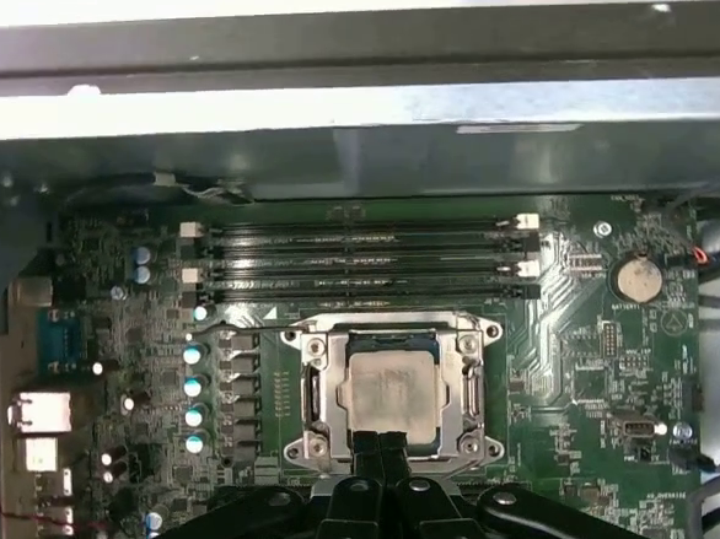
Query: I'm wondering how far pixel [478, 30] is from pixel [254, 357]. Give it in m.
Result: 0.181m.
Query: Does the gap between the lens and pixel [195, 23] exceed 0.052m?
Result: Yes.
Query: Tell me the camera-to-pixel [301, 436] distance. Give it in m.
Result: 0.228m.
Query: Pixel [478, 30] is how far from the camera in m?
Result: 0.077m.
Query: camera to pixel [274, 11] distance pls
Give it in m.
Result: 0.077m.
